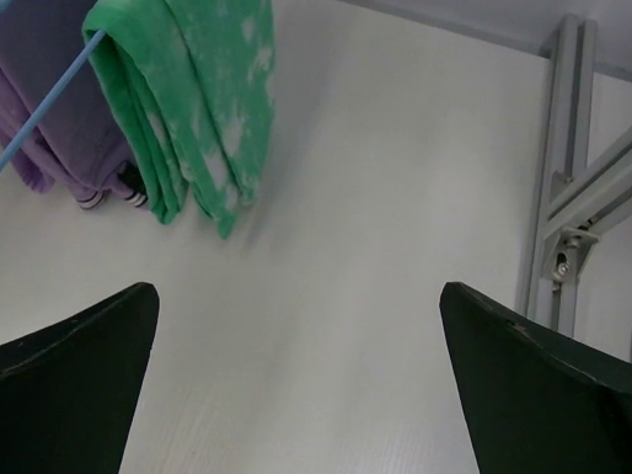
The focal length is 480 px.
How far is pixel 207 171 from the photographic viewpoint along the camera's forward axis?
375 millimetres

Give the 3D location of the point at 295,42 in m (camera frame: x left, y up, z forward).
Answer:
(0.026, 0.249, 0.611)

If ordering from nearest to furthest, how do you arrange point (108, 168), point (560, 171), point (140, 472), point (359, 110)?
point (140, 472) → point (108, 168) → point (560, 171) → point (359, 110)

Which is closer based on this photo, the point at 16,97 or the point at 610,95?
the point at 16,97

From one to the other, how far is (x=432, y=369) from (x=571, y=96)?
355mm

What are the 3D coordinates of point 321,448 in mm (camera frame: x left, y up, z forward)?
(-5, -190, 436)

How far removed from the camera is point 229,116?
378 millimetres

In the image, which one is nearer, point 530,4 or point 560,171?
point 560,171

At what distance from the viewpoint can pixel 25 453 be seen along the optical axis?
0.08 meters

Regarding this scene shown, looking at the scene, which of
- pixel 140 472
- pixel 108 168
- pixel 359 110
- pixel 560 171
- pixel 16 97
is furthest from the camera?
pixel 359 110

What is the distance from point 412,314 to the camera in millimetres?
486

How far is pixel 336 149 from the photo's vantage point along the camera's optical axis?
55.4 centimetres

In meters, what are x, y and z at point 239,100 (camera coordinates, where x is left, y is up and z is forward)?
(0.063, 0.112, 0.392)

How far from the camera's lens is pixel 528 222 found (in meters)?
0.53

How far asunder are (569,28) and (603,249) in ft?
0.92

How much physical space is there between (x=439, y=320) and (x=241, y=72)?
30.1 centimetres

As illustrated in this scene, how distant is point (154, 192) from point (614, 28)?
0.59m

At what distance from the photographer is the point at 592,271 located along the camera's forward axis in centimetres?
51.3

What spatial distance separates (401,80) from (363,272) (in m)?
0.26

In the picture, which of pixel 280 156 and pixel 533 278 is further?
pixel 280 156

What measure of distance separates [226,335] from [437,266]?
22.6cm

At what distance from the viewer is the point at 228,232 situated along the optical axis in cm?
48.9

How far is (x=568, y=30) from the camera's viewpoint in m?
0.59
